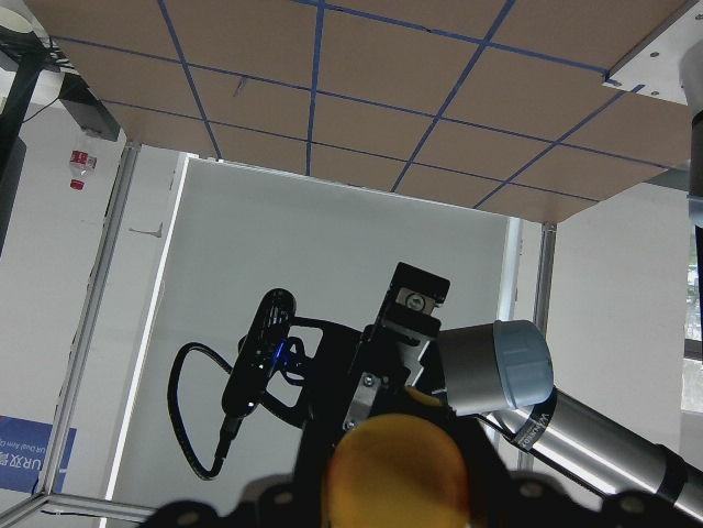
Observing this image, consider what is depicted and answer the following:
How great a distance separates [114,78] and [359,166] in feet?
1.888

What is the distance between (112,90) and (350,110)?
52.1cm

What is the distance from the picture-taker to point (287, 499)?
0.110 meters

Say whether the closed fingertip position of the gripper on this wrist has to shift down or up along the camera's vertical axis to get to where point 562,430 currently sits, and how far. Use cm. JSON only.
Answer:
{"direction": "down", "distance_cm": 11.7}

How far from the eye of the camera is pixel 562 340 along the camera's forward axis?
8.158 ft

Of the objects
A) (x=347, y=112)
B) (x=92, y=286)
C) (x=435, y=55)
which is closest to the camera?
(x=435, y=55)

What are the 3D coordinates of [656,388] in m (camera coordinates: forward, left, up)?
(2.485, -1.476, -0.608)

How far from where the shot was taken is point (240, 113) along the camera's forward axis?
3.602 feet

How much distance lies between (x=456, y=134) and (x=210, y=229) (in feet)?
5.376

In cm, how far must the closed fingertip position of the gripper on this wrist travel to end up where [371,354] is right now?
11.1

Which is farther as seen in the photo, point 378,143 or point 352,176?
point 352,176

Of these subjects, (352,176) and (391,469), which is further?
(352,176)

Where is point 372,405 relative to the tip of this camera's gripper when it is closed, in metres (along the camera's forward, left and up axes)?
(0.104, 0.002, -0.015)

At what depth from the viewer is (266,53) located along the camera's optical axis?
85.3 centimetres

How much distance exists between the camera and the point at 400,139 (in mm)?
1093

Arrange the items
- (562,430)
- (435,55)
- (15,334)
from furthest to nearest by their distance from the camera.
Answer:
(15,334) → (435,55) → (562,430)

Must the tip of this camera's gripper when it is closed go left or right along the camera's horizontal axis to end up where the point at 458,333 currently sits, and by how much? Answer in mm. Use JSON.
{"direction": "right", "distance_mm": 79}

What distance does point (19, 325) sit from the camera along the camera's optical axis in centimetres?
228.9

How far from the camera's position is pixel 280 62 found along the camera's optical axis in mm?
872

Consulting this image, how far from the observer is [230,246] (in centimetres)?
240.2

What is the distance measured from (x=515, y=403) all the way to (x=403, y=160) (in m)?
0.855

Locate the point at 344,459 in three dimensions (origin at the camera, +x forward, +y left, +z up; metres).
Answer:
(0.142, 0.003, -0.054)

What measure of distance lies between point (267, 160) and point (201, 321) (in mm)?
1240

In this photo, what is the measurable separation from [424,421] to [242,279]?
2303 millimetres

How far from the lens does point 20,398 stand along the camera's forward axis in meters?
2.257

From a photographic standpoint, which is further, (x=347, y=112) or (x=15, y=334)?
(x=15, y=334)

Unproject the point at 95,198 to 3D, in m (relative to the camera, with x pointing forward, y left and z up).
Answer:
(2.373, 1.203, 0.304)
